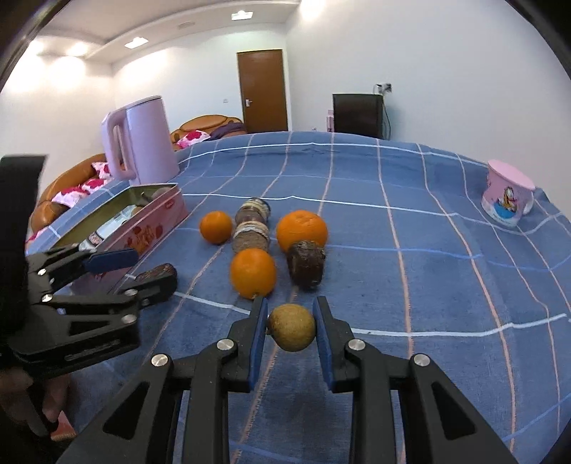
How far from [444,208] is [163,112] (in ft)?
1.944

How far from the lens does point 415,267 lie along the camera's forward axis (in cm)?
17.3

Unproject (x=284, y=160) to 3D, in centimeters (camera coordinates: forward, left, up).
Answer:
(40.3, 0.6, 16.5)

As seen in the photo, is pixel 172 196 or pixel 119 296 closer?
pixel 119 296

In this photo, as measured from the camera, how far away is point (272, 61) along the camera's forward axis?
10.246ft

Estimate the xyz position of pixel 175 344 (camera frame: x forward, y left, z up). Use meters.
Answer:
(0.132, 0.081, -0.072)

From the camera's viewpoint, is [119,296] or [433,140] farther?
[433,140]

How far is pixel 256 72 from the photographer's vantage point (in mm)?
3193

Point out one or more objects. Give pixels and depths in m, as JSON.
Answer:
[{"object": "small tan round fruit", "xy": [291, 327], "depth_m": 0.099}, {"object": "tin", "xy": [143, 228], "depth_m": 0.218}]

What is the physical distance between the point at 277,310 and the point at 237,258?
0.228 ft

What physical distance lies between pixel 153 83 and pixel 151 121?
4.311 meters

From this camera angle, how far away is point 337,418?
9.0 cm

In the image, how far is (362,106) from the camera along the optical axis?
140.7cm

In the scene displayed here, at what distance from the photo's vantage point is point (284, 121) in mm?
3949

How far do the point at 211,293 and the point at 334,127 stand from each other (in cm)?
223.2

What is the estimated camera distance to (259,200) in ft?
0.780

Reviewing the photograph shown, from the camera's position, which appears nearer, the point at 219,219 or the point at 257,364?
the point at 257,364

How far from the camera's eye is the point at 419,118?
1057mm
